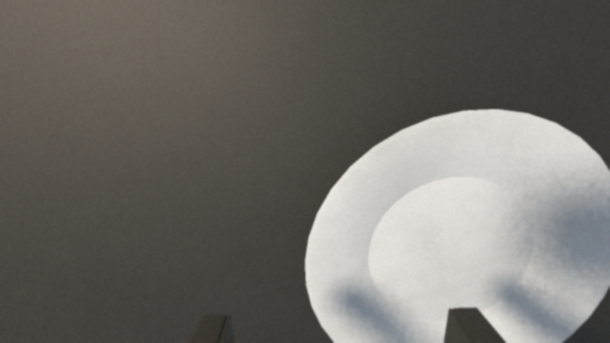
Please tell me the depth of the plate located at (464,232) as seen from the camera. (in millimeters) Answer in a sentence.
Its depth is about 167 millimeters.
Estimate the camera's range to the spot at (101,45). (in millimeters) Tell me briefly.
143 millimeters, roughly.
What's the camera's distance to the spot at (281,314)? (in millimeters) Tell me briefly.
Estimated at 188 millimeters.
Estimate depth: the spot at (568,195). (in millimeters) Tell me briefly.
About 152 millimeters.
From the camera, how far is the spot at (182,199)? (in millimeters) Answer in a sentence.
The camera is 166 millimeters from the spot at (182,199).
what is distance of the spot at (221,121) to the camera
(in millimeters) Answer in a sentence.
The depth is 153 millimeters.
